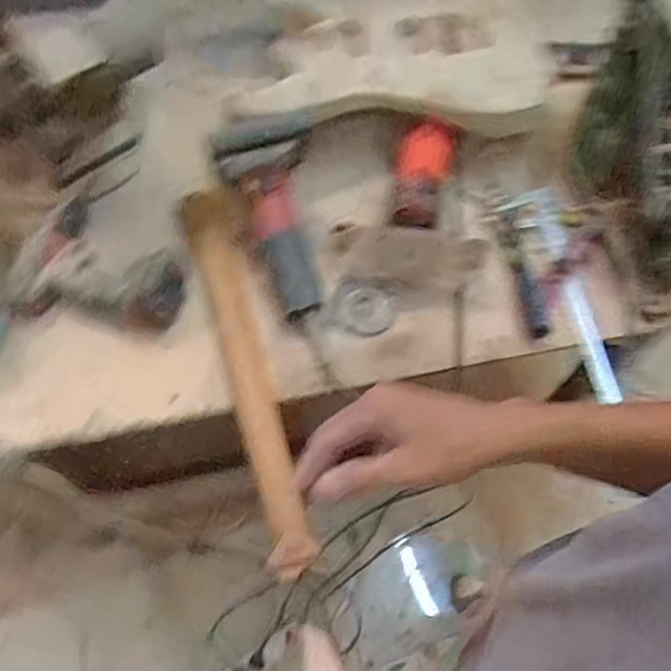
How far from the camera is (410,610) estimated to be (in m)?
1.25

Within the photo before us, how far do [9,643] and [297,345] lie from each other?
111.3 centimetres

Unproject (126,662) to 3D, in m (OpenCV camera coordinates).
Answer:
(-0.477, 0.749, 1.256)

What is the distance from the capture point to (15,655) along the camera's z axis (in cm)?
126.9

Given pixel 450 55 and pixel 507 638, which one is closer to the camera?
pixel 507 638

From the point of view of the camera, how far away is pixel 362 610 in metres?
1.25

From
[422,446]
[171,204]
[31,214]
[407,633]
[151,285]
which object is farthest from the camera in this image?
[407,633]

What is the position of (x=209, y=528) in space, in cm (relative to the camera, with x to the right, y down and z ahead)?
(-26.0, 40.4, 118.7)

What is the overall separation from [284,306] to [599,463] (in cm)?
46.9

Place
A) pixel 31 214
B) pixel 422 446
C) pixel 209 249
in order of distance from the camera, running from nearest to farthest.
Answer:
pixel 422 446, pixel 209 249, pixel 31 214

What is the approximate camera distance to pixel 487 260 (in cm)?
80.1

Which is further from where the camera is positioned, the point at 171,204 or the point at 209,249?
the point at 171,204

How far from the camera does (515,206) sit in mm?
880

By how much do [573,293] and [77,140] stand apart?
715 mm

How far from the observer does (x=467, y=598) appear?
1260 mm

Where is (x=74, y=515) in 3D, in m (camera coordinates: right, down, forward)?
(-0.618, 0.435, 1.370)

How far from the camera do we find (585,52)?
0.99 metres

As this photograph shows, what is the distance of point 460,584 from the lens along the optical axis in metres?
1.27

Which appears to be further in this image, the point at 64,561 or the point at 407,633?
the point at 64,561

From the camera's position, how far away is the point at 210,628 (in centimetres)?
124.7

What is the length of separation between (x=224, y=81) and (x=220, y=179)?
214mm

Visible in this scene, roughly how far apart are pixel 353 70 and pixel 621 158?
38.6 cm

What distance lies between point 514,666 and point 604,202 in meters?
0.67
